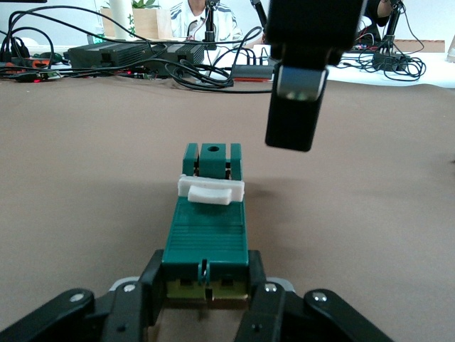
Based on the photo, the length of the smooth white plastic slider @ (200, 189) is estimated at 3.7 cm.
Looking through the camera, the smooth white plastic slider @ (200, 189) is about 15.5 cm away.
